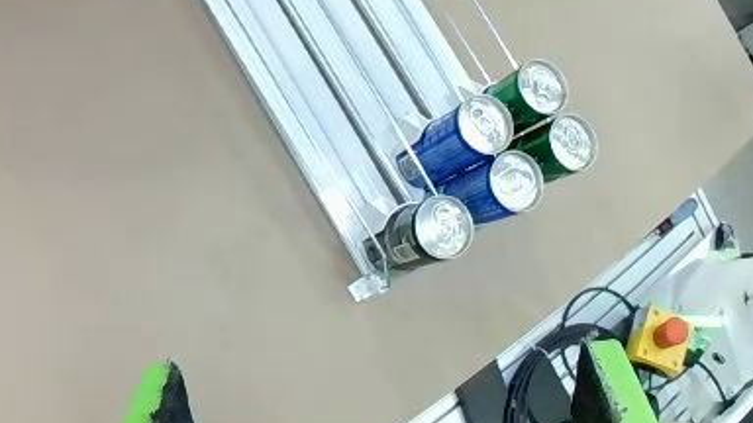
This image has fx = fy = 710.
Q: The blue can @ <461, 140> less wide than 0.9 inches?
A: no
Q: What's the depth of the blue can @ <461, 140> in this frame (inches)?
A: 22.4 inches
